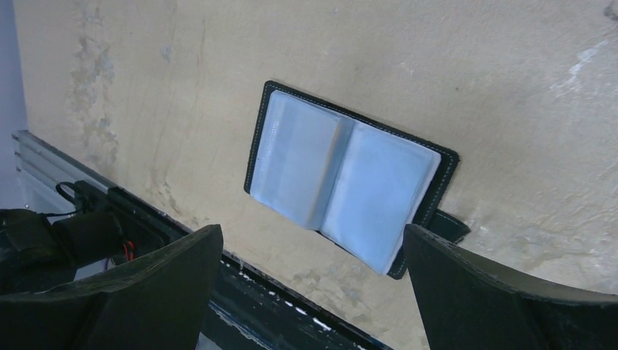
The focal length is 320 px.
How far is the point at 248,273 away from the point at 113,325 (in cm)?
26.5

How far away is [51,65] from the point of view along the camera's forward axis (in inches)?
17.09

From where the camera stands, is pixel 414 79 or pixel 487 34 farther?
pixel 414 79

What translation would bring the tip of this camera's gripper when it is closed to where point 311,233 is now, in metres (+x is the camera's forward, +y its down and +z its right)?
(0.126, 0.021, -0.001)

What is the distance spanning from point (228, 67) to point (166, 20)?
0.09 metres

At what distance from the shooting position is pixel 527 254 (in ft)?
0.64

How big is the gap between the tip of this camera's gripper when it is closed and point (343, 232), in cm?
10.3

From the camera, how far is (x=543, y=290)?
7.3 centimetres

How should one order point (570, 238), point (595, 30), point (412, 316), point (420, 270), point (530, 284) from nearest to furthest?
point (530, 284) < point (420, 270) < point (595, 30) < point (570, 238) < point (412, 316)

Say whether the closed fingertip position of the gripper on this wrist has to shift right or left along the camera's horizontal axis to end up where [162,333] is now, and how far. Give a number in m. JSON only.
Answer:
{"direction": "left", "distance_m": 0.041}

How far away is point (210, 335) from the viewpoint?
369 mm

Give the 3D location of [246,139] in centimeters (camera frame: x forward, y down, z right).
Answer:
(28.8, -3.6, -6.2)

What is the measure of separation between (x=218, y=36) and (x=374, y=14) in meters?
0.14

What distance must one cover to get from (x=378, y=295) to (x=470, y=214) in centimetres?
9.9

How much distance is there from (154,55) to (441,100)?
0.942 feet

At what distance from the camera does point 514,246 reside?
0.20m

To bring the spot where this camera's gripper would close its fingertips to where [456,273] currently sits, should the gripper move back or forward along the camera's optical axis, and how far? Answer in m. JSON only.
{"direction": "back", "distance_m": 0.057}

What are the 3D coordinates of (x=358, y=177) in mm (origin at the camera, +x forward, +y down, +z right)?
(231, -1, 31)

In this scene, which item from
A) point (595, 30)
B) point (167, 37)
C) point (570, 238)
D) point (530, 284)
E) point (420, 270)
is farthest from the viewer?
point (167, 37)

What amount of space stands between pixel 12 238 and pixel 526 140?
44.3cm

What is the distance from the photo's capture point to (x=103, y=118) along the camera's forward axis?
397 millimetres

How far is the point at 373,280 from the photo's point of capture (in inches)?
10.00

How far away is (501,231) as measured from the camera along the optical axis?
19.9 cm

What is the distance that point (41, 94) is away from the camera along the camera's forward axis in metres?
0.47

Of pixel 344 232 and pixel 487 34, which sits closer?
pixel 487 34

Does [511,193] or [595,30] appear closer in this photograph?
[595,30]

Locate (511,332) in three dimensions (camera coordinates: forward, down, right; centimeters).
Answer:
(6.6, 3.2, 4.1)
